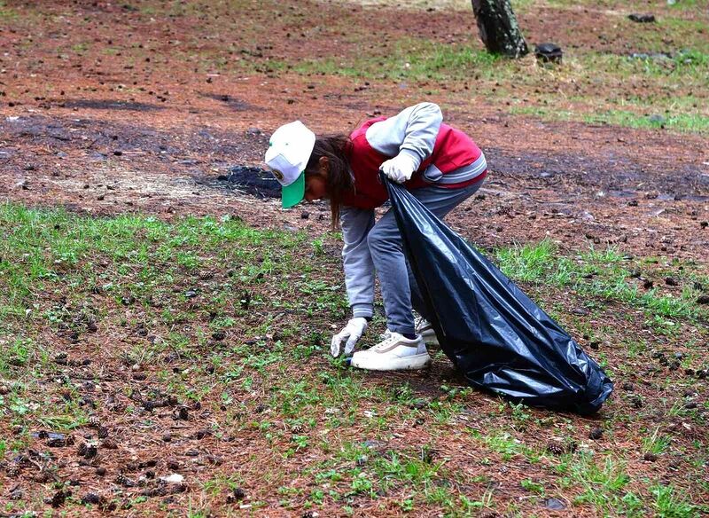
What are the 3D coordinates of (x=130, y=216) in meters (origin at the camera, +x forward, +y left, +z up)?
(12.20, 1.54, 0.29)

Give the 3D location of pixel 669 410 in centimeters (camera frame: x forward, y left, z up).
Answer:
(793, -141, -68)

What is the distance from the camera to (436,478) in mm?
6504

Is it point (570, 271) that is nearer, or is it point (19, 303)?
point (19, 303)

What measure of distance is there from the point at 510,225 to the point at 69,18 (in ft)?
56.3

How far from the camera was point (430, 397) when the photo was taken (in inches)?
310

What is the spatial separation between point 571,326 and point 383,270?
2.04m

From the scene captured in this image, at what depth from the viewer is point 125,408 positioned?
24.8ft

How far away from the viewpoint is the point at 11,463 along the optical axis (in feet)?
21.5

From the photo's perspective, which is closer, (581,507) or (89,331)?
(581,507)

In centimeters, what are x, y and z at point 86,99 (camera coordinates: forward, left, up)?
(1978, 300, 178)

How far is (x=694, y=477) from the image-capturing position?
678cm

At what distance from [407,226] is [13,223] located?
175 inches

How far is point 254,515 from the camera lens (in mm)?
6090

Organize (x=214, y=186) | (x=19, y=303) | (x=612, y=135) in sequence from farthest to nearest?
(x=612, y=135), (x=214, y=186), (x=19, y=303)

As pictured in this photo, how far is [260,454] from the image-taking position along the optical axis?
6.87 meters

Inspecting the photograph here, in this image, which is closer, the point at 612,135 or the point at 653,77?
the point at 612,135

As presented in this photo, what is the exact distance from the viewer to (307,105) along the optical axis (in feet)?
71.2

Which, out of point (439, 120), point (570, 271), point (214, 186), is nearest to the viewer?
point (439, 120)

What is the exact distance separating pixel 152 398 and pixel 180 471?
46.4 inches

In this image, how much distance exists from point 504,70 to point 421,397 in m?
19.7

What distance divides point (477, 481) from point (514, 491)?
16 centimetres

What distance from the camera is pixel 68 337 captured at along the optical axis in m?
8.73
